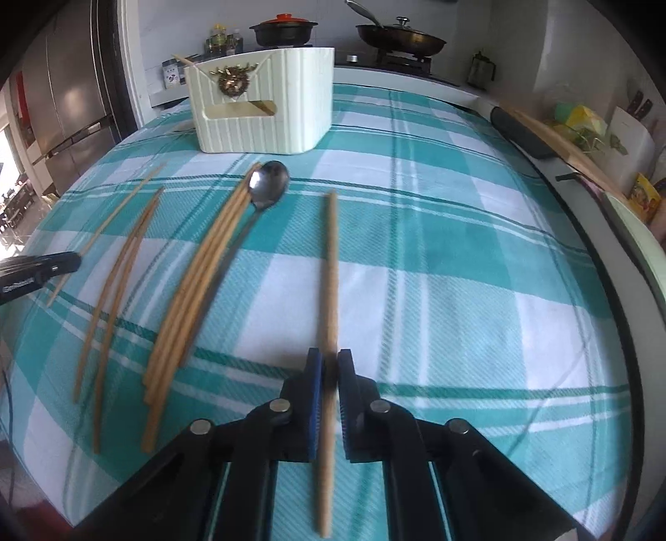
**Okay, how far behind the point at column 334, row 482 does the point at column 162, row 165 sit? Roughly is fine. Tell me briefly.**
Around 171mm, I think.

**Okay, how far behind the point at column 123, row 394 does the point at column 364, row 145 sit? Roughly is fine. Tell me briefly.**
Around 175mm, I think.

**Okay, how far behind the point at column 374, row 290 does the point at column 156, row 162 sit? Roughly is fine. Tell me briefly.**
Around 117mm, I think.

**Compute the depth of the point at column 298, row 170 in camera coordinates. Roughly is fine. Tell me briefly.**
Roughly 238mm from the viewpoint.

**Now find how far the point at column 162, row 165 is from the point at column 156, row 162. Roughly is fine. Tell me briefly.**
About 29mm.

**Distance of the point at column 334, row 482 relative to the point at column 364, row 145? Roughly is fine. Tell me briefly.**
About 327mm apart.

